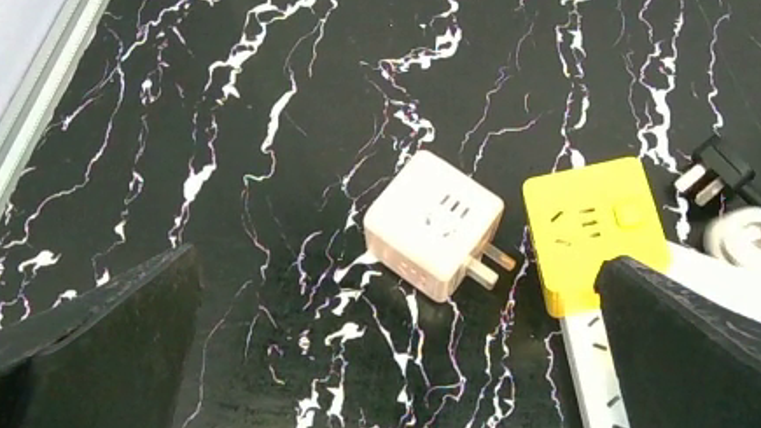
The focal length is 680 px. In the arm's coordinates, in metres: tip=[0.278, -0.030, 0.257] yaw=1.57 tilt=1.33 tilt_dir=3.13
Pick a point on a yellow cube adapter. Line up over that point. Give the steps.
Yellow cube adapter: pixel (592, 215)
Where the gripper would land: (400, 420)
Gap right in the image ≈ 0.089 m
Gap up in the image ≈ 0.080 m
Image right, in the arm's axes = (cos(yaw), sin(yaw)) = (cos(1.57), sin(1.57)) = (0.001, 1.000)
Image up, in the arm's axes = (-sin(yaw), cos(yaw)) = (-1.000, 0.001)
Move = gap right × image right + gap up × image up = 0.089 × (0.001, 1.000) + 0.080 × (-1.000, 0.001) = (-0.080, 0.089) m
Goal = tip + move = (0.278, -0.030) + (-0.080, 0.089) = (0.198, 0.059) m
Length of the move = √((-0.080)² + 0.089²) = 0.120 m
Already lined up (within 0.02 m)? 0.120 ≥ 0.02, so no
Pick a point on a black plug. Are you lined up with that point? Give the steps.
Black plug: pixel (719, 172)
Where the gripper would land: (400, 420)
Gap right in the image ≈ 0.188 m
Gap up in the image ≈ 0.137 m
Image right, in the arm's axes = (cos(yaw), sin(yaw)) = (cos(1.57), sin(1.57)) = (0.001, 1.000)
Image up, in the arm's axes = (-sin(yaw), cos(yaw)) = (-1.000, 0.001)
Move = gap right × image right + gap up × image up = 0.188 × (0.001, 1.000) + 0.137 × (-1.000, 0.001) = (-0.137, 0.188) m
Goal = tip + move = (0.278, -0.030) + (-0.137, 0.188) = (0.141, 0.158) m
Length of the move = √((-0.137)² + 0.188²) = 0.233 m
Lined up (within 0.02 m)? 0.233 ≥ 0.02, so no
